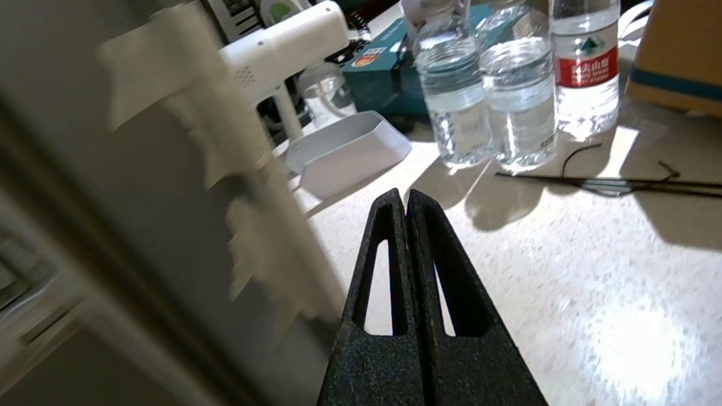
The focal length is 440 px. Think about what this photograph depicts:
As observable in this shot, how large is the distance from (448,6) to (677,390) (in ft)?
1.367

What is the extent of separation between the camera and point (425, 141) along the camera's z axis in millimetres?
656

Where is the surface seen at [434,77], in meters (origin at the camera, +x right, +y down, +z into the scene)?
(0.084, -0.145, 0.502)

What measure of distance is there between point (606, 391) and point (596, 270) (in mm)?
119

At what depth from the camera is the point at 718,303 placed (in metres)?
0.310

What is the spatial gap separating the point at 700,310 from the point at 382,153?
40.6cm

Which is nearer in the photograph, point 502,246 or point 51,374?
point 502,246

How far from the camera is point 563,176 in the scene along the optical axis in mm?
483

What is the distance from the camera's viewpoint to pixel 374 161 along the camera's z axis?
2.022ft

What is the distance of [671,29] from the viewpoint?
14.90 inches

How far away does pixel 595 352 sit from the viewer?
31.9 cm

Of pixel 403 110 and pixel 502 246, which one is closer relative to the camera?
pixel 502 246

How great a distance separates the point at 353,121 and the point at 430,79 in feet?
0.567

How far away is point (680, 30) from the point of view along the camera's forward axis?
0.374 meters

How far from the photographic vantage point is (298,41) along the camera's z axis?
0.630 meters

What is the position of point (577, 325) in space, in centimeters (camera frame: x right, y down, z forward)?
(17.5, 9.9, 34.3)
